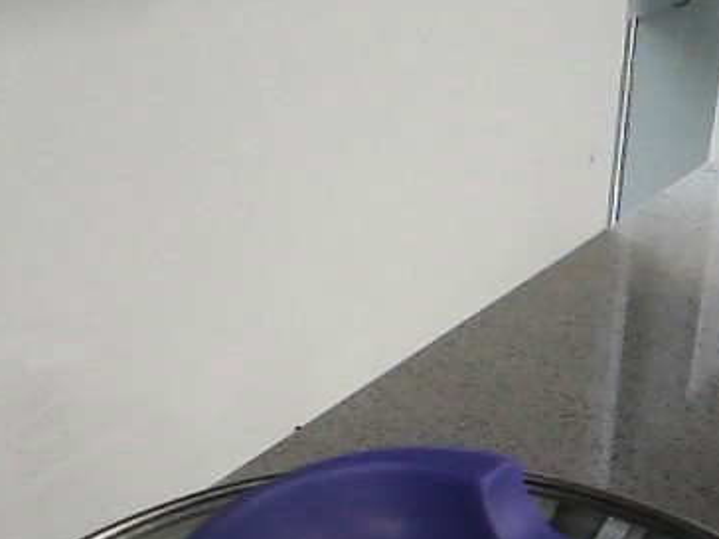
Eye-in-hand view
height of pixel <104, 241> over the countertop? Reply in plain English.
Its height is 14.0 cm.

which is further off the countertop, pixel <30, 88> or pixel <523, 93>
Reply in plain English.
It's pixel <30, 88>.

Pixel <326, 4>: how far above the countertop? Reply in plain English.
Its height is 21.0 cm.

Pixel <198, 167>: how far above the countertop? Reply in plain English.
It's 15.6 cm up.

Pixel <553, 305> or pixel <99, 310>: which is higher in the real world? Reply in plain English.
Pixel <99, 310> is higher.

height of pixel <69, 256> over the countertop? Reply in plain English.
Its height is 13.9 cm.

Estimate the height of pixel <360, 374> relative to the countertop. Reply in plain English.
Its height is 0.0 cm.

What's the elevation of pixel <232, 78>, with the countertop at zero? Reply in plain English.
It's 18.9 cm up.

